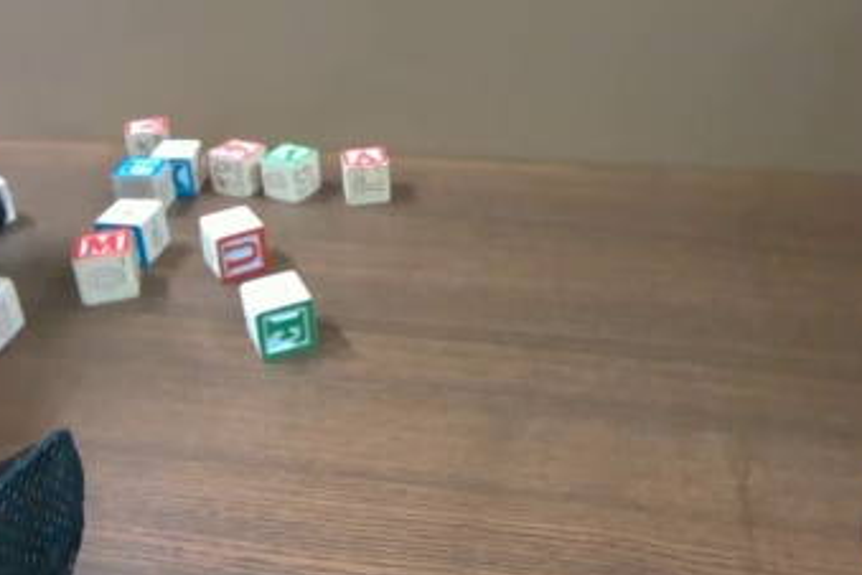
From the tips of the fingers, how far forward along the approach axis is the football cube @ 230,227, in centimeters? 35.2cm.
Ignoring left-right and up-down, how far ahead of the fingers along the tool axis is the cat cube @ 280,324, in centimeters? Approximately 27.3cm.
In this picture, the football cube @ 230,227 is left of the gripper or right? The football cube @ 230,227? left.
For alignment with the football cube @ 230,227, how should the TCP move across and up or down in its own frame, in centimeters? It's 14.8cm left and 15.1cm down.
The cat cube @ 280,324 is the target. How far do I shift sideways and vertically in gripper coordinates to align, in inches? It's 4.0in left and 6.4in down in the gripper's frame.
